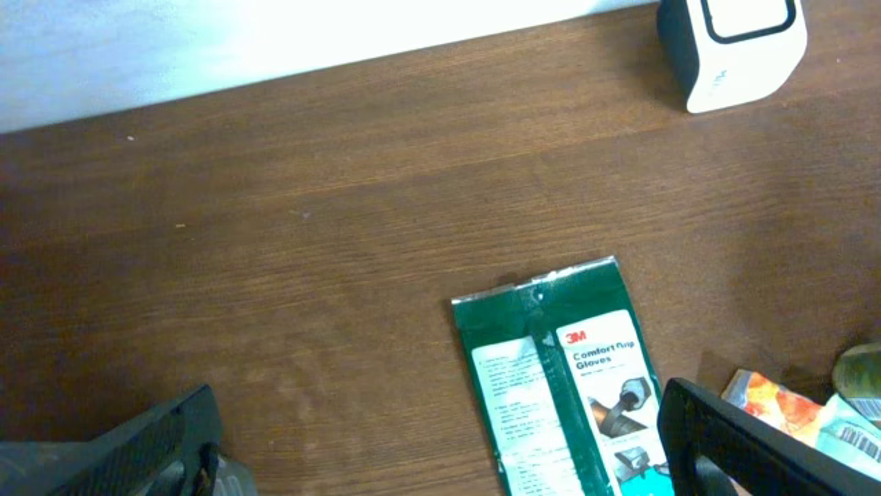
If the barcode at pixel [851, 436] is pushed straight away from the green-and-white pack at pixel [567, 390], which way does the barcode at pixel [851, 436] slide in the image, left or right? Right
If the barcode at pixel [851, 436] were slid sideways to the nearer side edge of the photo, which edge would it reach, left or right? Right
